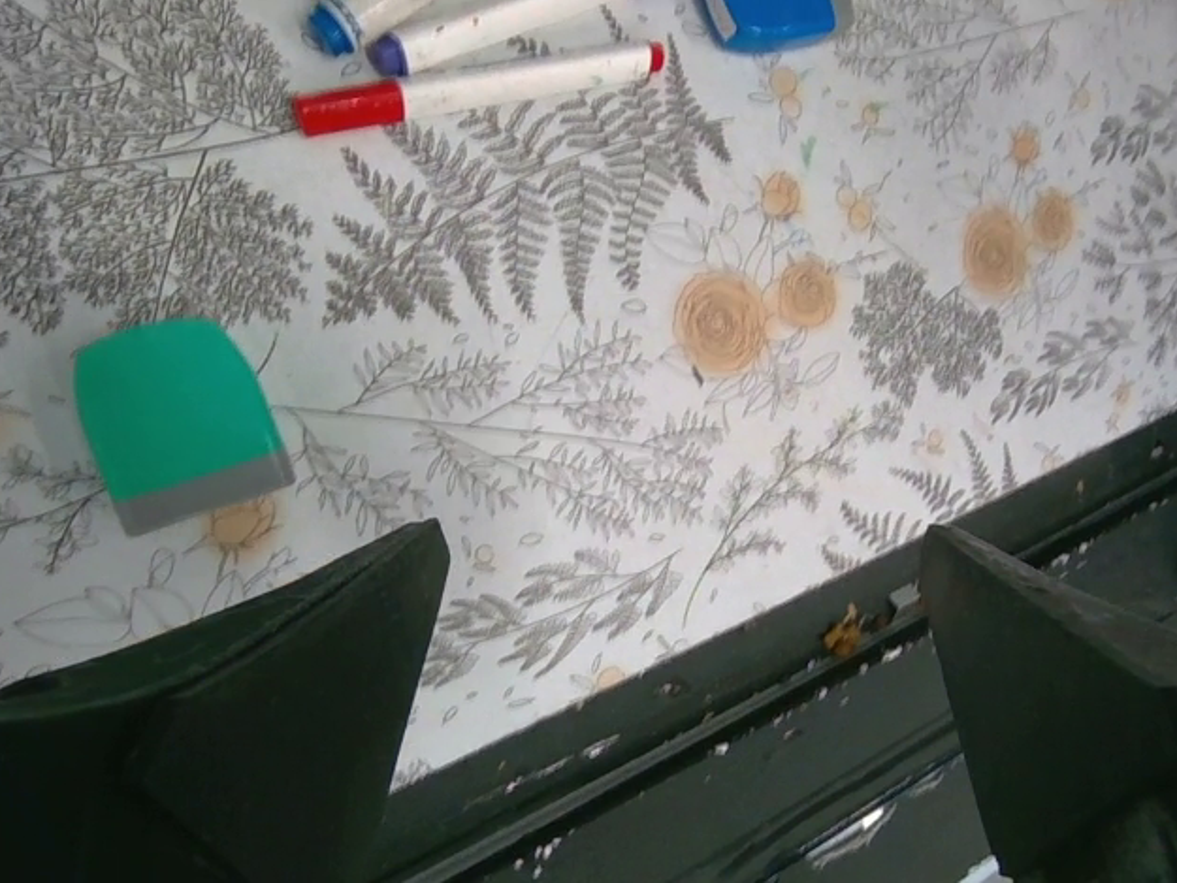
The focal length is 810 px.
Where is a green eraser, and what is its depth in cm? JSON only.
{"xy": [179, 430], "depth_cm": 21.3}
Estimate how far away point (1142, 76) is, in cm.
40.9
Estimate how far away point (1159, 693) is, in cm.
7.4
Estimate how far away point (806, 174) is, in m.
0.32
